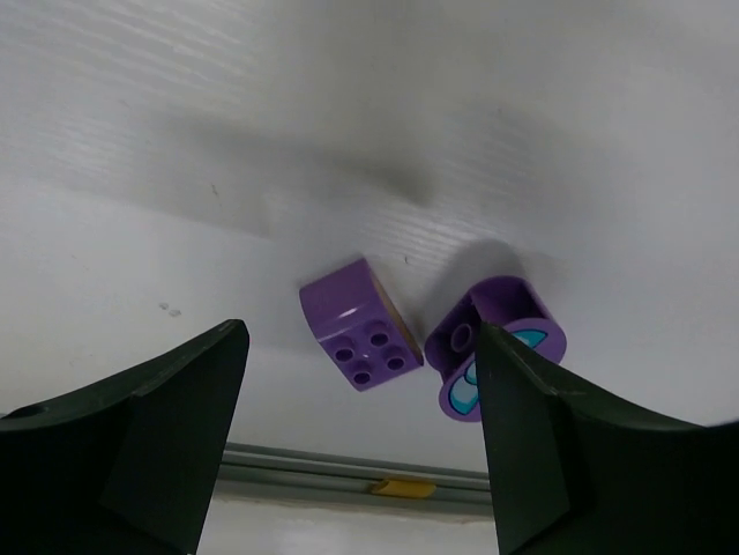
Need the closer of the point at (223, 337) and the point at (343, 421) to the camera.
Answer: the point at (223, 337)
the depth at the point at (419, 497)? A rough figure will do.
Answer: 30 cm
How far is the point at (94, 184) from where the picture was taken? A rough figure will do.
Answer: 16 cm
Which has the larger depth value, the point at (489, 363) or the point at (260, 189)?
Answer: the point at (260, 189)
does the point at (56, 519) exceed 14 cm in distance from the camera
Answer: nope
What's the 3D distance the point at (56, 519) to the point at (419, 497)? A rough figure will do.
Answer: 27 cm
